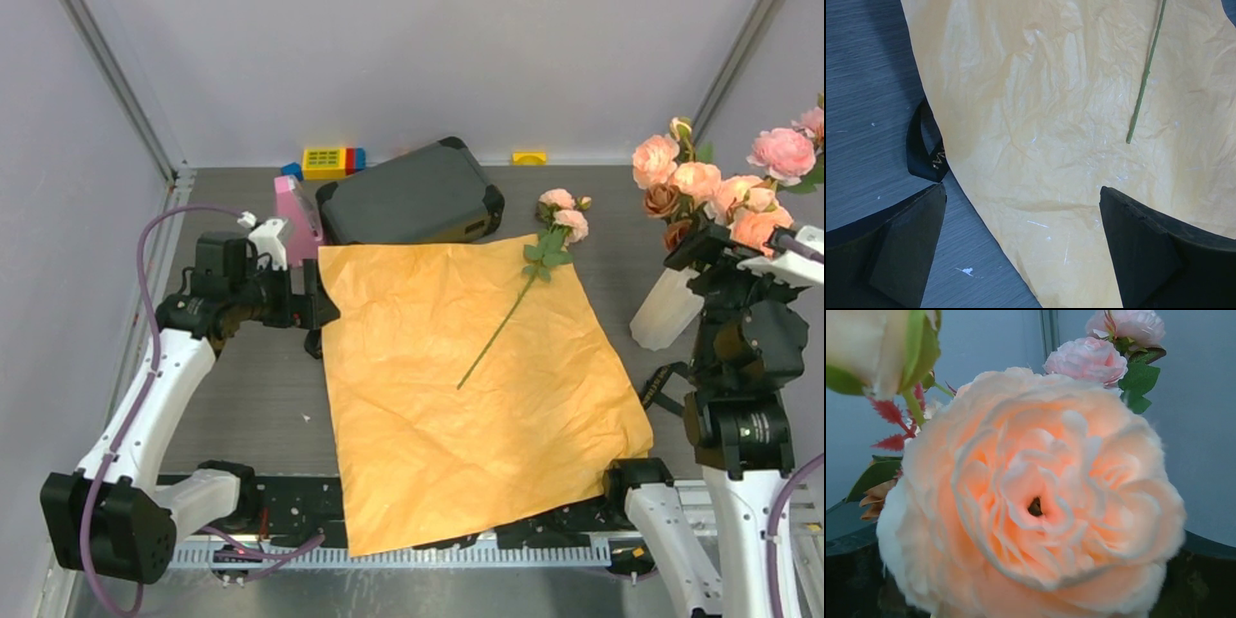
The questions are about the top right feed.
Prompt: Estimate the camera's range to the black ribbon at <923, 150>.
Response: 0.275 meters

Prompt: How far apart, point to point, are point <1095, 45> and the black ribbon at <923, 150>?
Response: 0.254 meters

Prompt: Am I right that point <1095, 45> is closer to the camera than point <1203, 17>, or not? Answer yes or no.
Response: Yes

